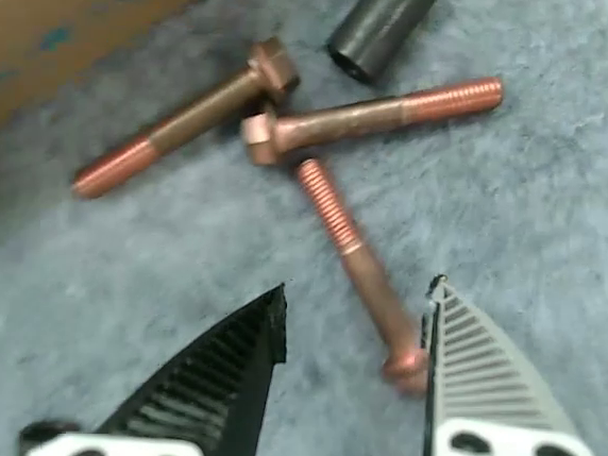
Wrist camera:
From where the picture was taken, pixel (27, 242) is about 15.7 centimetres away.
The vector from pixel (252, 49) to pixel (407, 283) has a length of 8.3 centimetres.
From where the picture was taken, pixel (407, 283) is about 14.9 centimetres away.
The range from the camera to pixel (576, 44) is 14.2 centimetres.
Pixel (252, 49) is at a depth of 13.7 centimetres.
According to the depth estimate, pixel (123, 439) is 7.7 centimetres from the camera.
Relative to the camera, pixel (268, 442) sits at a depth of 15.5 centimetres.
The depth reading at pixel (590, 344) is 14.6 centimetres.
